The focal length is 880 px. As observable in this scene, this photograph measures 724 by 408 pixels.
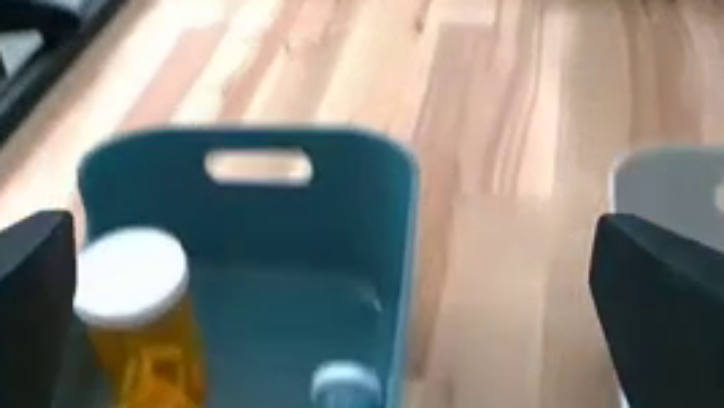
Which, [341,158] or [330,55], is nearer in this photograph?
[341,158]

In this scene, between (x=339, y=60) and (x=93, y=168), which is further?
(x=339, y=60)

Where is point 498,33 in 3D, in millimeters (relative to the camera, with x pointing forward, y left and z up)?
(575, -88, 112)

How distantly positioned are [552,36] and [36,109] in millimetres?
337

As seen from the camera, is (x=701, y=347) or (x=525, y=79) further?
(x=525, y=79)

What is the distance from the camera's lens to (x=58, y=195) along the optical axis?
0.479m

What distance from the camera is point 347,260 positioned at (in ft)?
1.302

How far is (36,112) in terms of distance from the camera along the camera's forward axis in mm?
548

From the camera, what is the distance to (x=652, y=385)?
3.91 inches

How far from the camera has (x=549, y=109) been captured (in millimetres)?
506

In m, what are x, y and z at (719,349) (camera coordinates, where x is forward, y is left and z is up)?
(0.087, -0.033, -0.013)

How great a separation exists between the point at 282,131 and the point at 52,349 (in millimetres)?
279

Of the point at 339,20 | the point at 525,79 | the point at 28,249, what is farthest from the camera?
the point at 339,20

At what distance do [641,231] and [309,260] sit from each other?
30.6cm

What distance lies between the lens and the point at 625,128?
0.487m

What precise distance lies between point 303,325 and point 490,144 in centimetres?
16.0

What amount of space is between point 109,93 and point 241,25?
0.111 m

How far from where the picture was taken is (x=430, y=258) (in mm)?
423

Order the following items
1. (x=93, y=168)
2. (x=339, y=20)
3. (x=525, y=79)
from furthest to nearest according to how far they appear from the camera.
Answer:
(x=339, y=20) > (x=525, y=79) > (x=93, y=168)

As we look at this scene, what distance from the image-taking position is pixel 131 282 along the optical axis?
31.2cm

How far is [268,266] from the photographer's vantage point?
1.339 ft

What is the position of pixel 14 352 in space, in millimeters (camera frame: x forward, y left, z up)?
(85, 34, -14)

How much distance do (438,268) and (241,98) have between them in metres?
0.191
